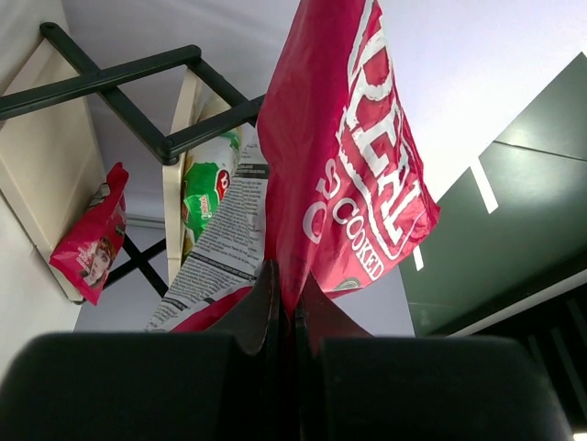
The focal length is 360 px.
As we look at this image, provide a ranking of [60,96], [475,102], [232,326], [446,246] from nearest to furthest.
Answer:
1. [232,326]
2. [60,96]
3. [475,102]
4. [446,246]

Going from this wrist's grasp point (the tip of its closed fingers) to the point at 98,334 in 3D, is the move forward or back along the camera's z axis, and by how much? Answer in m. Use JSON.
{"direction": "back", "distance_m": 0.115}

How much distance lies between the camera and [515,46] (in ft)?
2.195

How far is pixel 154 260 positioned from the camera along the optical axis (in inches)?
38.98

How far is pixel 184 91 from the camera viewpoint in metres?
0.523

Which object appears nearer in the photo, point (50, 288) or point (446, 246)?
point (50, 288)

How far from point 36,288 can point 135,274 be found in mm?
391

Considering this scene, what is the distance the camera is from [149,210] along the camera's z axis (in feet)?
3.349

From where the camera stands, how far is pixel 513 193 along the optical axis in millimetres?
1187

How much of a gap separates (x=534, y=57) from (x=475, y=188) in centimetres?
54.0

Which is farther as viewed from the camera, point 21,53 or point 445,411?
point 21,53

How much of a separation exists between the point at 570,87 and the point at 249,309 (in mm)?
1076

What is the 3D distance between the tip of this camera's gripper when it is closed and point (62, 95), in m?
0.439

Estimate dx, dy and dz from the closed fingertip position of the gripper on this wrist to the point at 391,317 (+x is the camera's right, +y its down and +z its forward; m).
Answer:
(0.300, 0.270, 0.956)

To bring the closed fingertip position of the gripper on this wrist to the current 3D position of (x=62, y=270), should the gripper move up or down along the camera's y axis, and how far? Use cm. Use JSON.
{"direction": "down", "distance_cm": 6.0}

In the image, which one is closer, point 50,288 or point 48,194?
point 48,194

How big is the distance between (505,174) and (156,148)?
42.09 inches

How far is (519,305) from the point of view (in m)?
1.884

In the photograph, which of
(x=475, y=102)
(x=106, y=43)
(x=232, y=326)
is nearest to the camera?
(x=232, y=326)

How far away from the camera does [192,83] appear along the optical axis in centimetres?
53.5

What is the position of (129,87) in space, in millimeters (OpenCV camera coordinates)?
(-332, -273, 712)

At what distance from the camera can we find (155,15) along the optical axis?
0.598 meters

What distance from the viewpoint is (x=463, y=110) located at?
2.579 ft

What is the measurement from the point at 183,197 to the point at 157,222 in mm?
620

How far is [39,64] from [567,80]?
1.062m

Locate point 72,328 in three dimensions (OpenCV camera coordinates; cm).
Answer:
(-51.1, 24.0, 81.5)

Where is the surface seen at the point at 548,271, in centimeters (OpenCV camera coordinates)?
(116.8, 21.9, 163.3)
